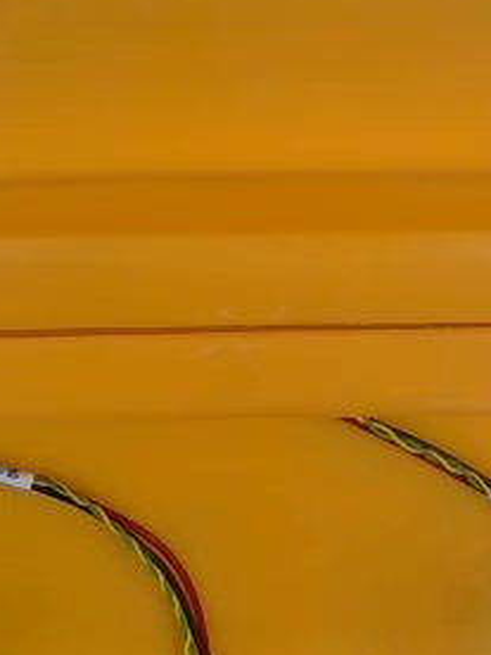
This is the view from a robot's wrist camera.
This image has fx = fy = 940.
(1) Determine whether the yellow bin located at (231, 290) is positioned at a distance of less than 7.6 cm from the camera. Return JSON.
Solution: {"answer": false}
(2) In this picture, how far from the camera is the point at (188, 276)? (Unit: centimetres) A rough figure will do. Return JSON.
Solution: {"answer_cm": 15}
(3) The point at (300, 459) — depth? (Unit: centimetres) A rough figure will do. Return JSON.
Solution: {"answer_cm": 23}
